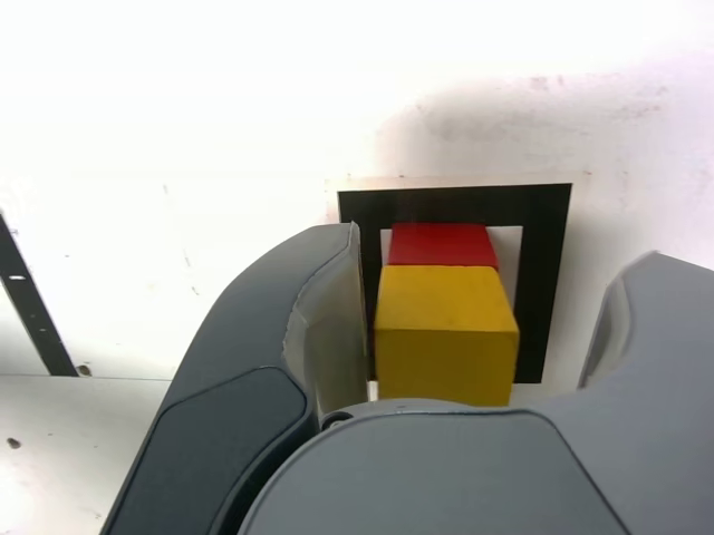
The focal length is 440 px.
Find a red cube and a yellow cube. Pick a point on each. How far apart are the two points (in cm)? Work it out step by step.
Red cube: pixel (442, 245), depth ≈ 17.0 cm
Yellow cube: pixel (447, 329), depth ≈ 12.4 cm
Offset across the image ≈ 2.7 cm
Depth offset = 17.0 − 12.4 = 4.6 cm
Distance = √(offset across the image² + depth offset²) = √(2.7² + 4.6²) = 5.3 cm
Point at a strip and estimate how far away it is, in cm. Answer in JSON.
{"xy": [29, 297], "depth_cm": 23.8}
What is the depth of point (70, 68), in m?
0.179
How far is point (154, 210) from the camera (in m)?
0.204
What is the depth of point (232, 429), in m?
0.065
